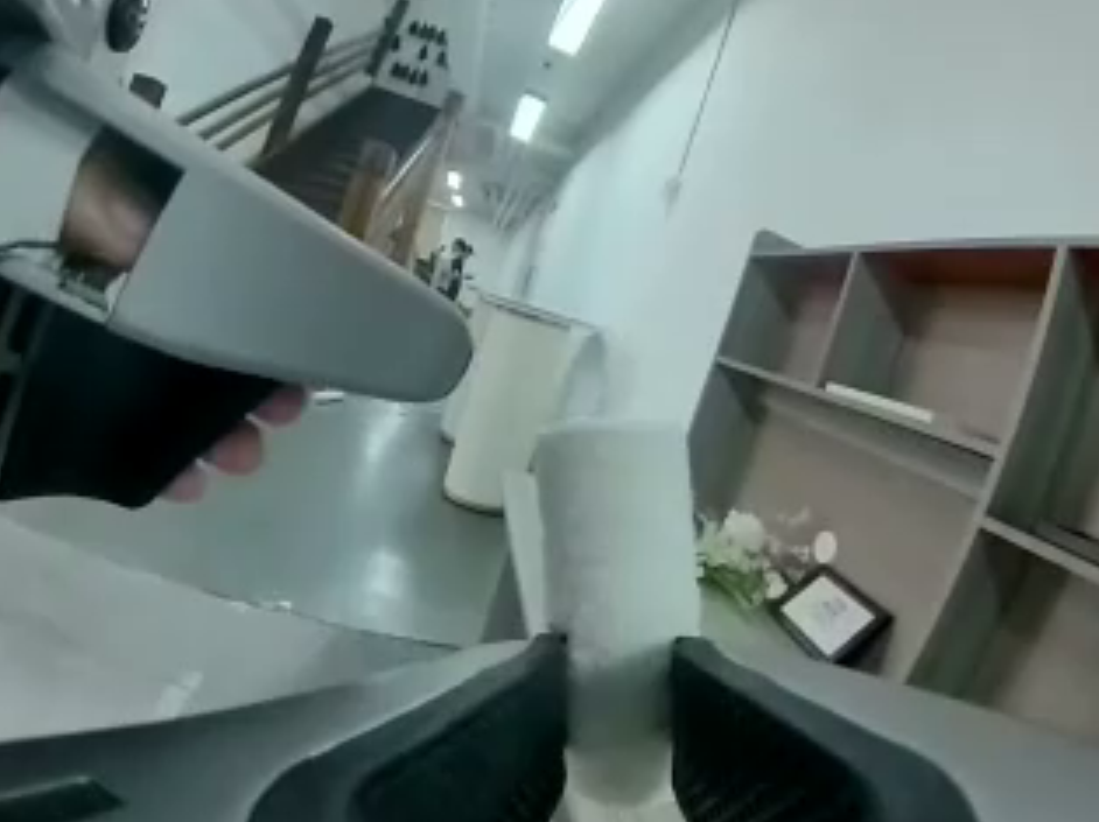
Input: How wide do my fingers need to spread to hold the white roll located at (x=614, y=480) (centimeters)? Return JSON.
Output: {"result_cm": 3.3}
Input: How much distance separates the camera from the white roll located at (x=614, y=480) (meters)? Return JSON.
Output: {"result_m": 0.113}
